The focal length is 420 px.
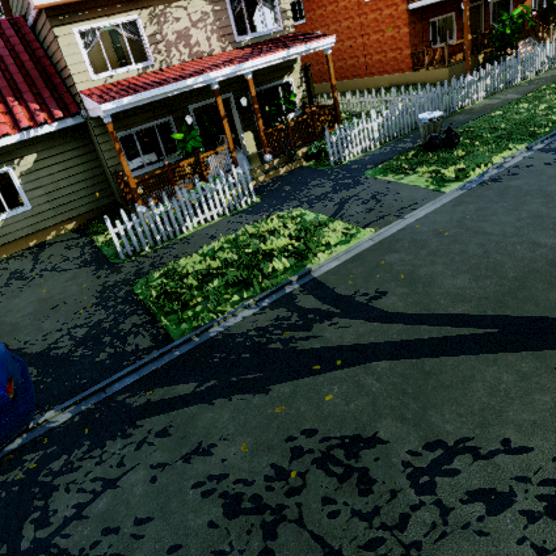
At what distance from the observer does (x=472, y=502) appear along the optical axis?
12.8ft

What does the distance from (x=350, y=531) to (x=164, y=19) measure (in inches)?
539

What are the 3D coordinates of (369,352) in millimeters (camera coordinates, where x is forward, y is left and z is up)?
(5756, -1191, -967)

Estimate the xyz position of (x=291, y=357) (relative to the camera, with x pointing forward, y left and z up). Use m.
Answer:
(5.99, -0.17, -1.09)

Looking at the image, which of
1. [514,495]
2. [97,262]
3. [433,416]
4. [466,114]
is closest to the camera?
[514,495]

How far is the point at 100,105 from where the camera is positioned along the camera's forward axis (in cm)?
1011

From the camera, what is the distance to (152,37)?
1210 cm

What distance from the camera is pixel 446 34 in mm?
22761

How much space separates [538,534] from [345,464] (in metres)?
1.60

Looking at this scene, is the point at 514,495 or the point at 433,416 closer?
the point at 514,495

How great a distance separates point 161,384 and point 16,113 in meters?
10.1

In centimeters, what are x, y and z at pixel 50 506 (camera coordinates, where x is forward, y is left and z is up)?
(470, 255, -254)

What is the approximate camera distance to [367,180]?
11.3 meters

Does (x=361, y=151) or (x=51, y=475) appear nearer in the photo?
(x=51, y=475)

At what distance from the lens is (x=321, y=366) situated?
571cm

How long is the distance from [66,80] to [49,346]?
8.93 metres

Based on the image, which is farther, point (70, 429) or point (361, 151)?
point (361, 151)

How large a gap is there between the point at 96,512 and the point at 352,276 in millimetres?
5064

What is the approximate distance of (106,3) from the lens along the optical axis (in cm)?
1113

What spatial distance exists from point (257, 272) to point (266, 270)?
0.60 feet

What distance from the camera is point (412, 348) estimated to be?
18.5ft

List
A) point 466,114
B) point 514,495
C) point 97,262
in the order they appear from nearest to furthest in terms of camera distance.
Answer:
point 514,495 < point 97,262 < point 466,114

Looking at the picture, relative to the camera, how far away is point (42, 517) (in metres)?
4.60
